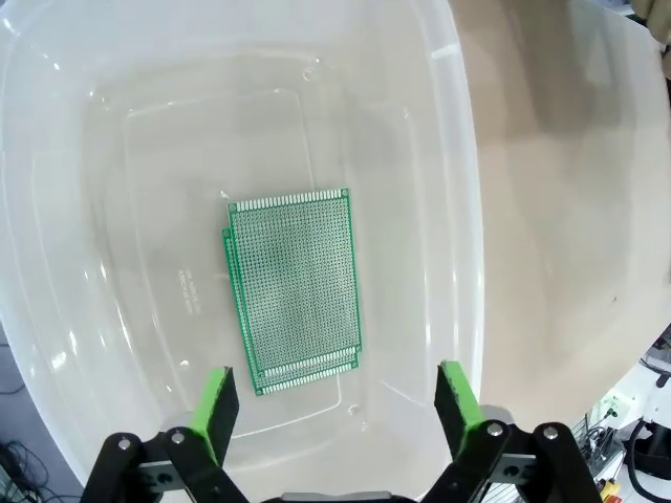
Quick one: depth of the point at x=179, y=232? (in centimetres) approximately 21.7 centimeters
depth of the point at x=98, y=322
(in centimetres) approximately 20.4 centimeters
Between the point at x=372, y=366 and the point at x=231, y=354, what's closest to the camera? the point at x=231, y=354
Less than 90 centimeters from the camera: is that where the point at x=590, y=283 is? yes
